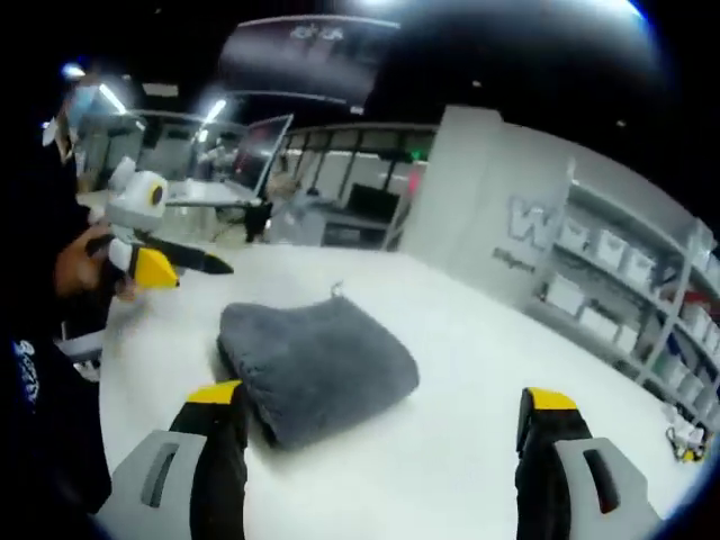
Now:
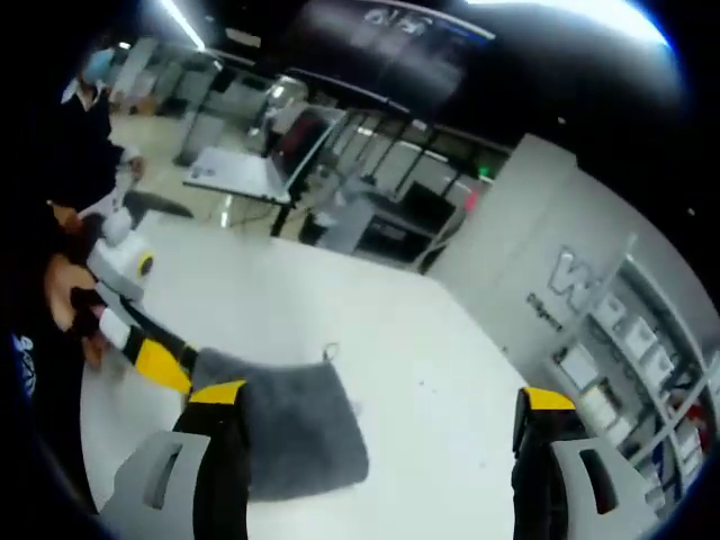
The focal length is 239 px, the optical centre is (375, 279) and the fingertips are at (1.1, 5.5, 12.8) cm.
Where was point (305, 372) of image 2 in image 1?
[326, 304]
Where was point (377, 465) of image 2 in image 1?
[424, 374]
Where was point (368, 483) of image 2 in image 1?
[419, 395]
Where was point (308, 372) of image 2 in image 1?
[328, 304]
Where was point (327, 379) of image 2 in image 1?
[345, 307]
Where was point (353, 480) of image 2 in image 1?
[408, 389]
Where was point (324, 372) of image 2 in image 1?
[339, 304]
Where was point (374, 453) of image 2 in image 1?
[418, 359]
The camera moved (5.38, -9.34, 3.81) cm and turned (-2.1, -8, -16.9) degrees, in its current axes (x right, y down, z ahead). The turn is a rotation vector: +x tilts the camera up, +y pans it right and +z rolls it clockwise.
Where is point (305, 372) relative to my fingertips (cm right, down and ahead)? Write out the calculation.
Same point in image 1: (326, 304)
Lens distortion: too large to triangulate
Depth by eye ≈ 28.4 cm
Right of the camera ≈ -9.1 cm
Down from the camera ≈ 12.1 cm
From the fingertips = (right, down, depth) - fingertips = (-9.1, 12.1, 28.4) - (1.1, 5.5, 12.8) = (-10.2, 6.6, 15.6) cm
If I closed now, would that point be between the fingertips? no
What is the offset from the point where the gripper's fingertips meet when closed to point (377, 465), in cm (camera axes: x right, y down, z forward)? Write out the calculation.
Same point in image 1: (424, 374)
Lens distortion: too large to triangulate
Depth by eye ≈ 27.4 cm
Right of the camera ≈ 0.3 cm
Down from the camera ≈ 27.3 cm
From the fingertips = (right, down, depth) - fingertips = (0.3, 27.3, 27.4) - (1.1, 5.5, 12.8) = (-0.8, 21.8, 14.6) cm
If I closed now, would that point be between the fingertips? no
